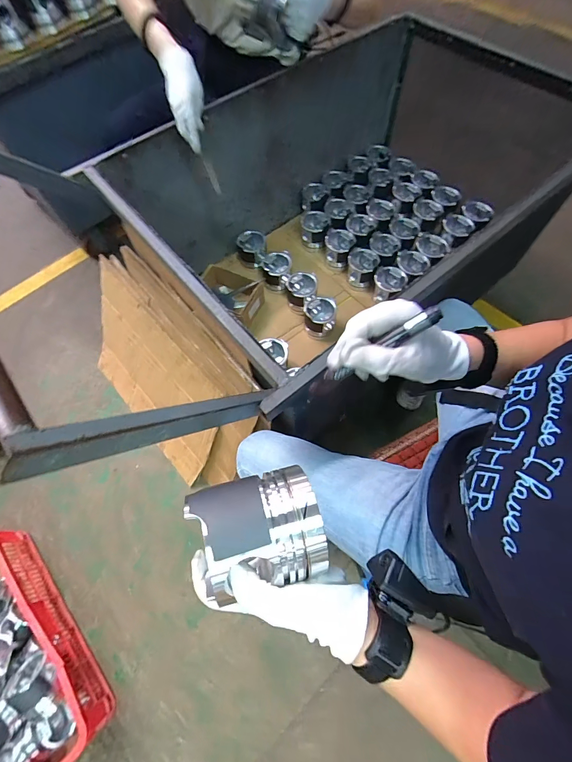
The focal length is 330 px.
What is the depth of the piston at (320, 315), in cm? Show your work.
Opposite edges: (320, 296), (320, 338)
Actual size: about 13.2 cm
Apparent size = 338 - 296 = 42 px
Depth = focal length * actual size / apparent size = 330 * 13.2 / 42 = 103.7 cm
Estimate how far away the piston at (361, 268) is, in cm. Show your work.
Opposite edges: (363, 248), (363, 289)
Actual size: about 13.8 cm
Apparent size = 289 - 248 = 41 px
Depth = focal length * actual size / apparent size = 330 * 13.8 / 41 = 111.1 cm
